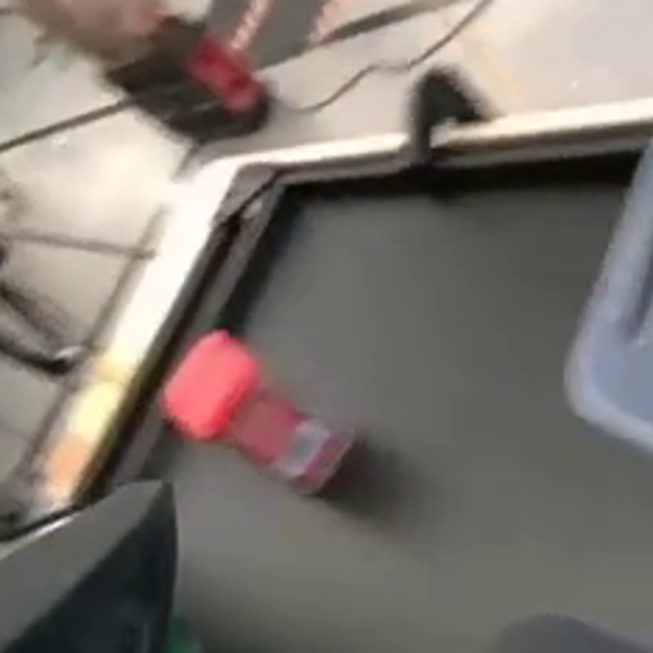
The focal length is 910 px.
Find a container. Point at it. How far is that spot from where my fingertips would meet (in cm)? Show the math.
Where the fingertips would meet: pixel (439, 527), depth: about 10.9 cm
Container: pixel (224, 406), depth: about 47.1 cm
Forward = object depth - fingertip depth = 47.1 - 10.9 = 36.2 cm
Right of the fingertips: about -7.6 cm
Down from the fingertips: about -0.1 cm
Total distance = sqrt(forward^2 + right^2 + down^2) = sqrt(36.2^2 + (-7.6)^2 + (-0.1)^2) = 37.0 cm
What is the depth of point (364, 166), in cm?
62.3
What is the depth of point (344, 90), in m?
2.49
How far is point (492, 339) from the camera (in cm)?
48.0
